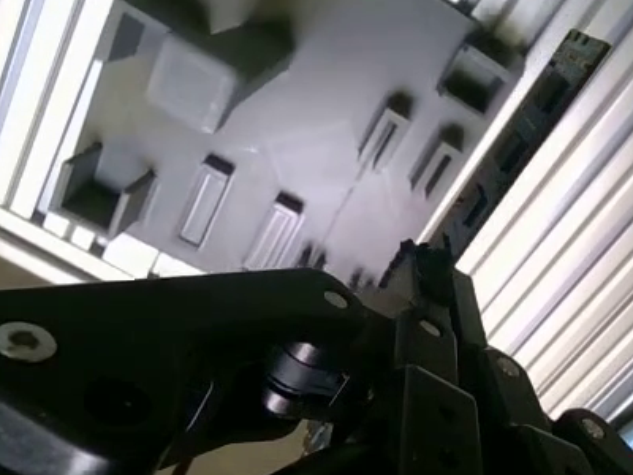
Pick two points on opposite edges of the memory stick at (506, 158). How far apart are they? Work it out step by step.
True size ≈ 6.0 cm
Opposite edges: (446, 246), (591, 37)
Size in pixels = √((591 - 446)² + (246 - 37)²) = 254 px
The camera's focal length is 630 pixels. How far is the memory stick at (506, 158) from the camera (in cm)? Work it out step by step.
Depth = focal length · true size / size in pixels = 630 · 6.0 / 254 = 14.9 cm
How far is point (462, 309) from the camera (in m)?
0.141
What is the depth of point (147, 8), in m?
0.311
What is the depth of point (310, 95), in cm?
35.7
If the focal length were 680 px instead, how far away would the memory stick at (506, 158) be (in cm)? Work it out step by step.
Depth = focal length · true size / size in pixels = 680 · 6.0 / 254 = 16.1 cm
